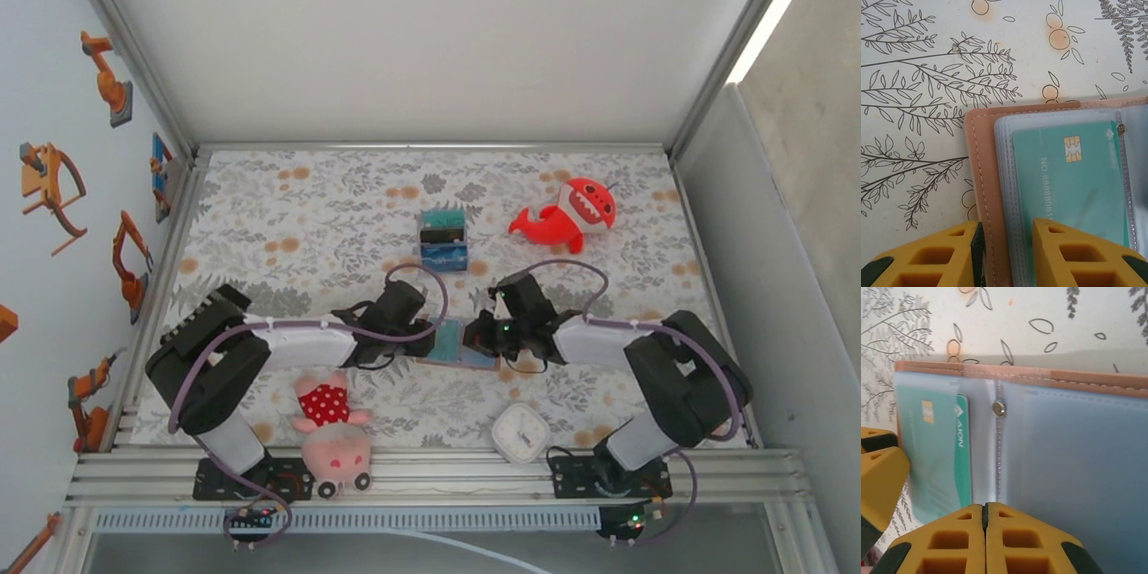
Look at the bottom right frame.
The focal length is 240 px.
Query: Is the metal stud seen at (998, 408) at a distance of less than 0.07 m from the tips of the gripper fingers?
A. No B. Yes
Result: B.
